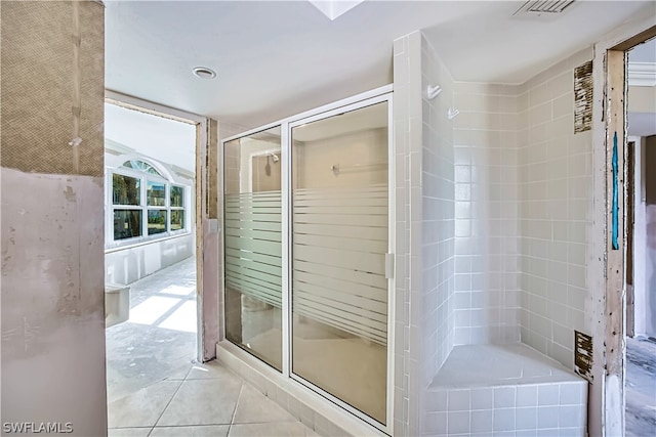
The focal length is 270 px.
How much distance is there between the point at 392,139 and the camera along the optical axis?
1.47 meters

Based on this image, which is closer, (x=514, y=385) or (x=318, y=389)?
(x=514, y=385)

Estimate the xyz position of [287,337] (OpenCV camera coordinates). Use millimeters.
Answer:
(-310, 911, 2090)

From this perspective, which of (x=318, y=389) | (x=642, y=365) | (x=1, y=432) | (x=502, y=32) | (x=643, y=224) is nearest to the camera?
(x=1, y=432)

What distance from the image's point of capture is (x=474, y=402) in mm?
1466

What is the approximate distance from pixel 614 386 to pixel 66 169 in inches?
109

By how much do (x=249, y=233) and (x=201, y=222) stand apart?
0.45 meters

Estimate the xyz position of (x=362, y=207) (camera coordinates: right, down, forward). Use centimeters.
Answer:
(21, -7, 170)

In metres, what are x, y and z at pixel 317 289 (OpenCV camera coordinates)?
(-0.08, 0.50, 1.94)

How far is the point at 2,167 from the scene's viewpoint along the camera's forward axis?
861mm

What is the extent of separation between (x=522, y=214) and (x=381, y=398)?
61.8 inches

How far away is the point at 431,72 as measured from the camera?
1.46 meters

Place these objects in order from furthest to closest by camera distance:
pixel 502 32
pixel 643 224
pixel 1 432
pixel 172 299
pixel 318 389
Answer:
1. pixel 172 299
2. pixel 643 224
3. pixel 318 389
4. pixel 502 32
5. pixel 1 432

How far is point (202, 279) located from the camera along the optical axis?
8.18 ft

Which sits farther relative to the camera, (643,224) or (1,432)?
(643,224)

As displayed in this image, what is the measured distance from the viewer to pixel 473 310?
1945 millimetres

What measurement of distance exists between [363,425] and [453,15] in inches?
85.8

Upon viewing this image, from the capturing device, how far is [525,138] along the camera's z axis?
1.93 meters

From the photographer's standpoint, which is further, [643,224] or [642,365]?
[643,224]

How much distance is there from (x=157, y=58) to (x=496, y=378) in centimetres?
262

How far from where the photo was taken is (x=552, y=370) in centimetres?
162

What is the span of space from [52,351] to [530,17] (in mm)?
2361

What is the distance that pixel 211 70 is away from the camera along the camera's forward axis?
1.66 m
